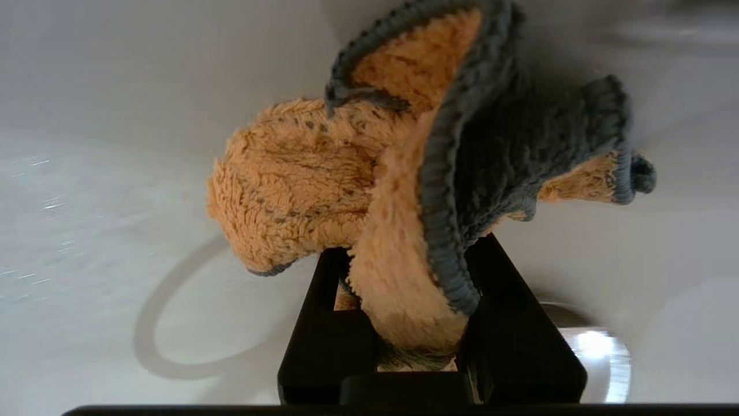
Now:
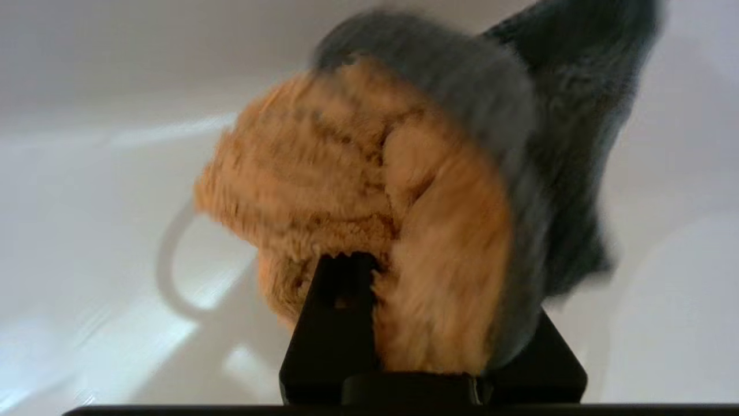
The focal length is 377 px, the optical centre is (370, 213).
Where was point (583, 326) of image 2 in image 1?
out of view
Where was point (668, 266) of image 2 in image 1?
out of view
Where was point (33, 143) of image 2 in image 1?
[211, 228]
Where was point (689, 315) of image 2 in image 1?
out of view
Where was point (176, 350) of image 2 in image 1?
out of view
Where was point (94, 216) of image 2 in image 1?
[243, 311]
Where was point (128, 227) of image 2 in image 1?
[272, 329]
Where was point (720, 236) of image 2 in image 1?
out of view
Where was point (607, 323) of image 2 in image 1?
out of view
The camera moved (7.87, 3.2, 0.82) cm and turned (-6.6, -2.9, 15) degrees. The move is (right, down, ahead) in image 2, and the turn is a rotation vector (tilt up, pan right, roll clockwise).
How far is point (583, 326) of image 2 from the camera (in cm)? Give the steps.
In image 1: out of view, so can't triangulate
Depth ≈ 15.9 cm
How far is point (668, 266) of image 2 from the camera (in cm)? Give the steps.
In image 1: out of view, so can't triangulate
Depth ≈ 14.9 cm
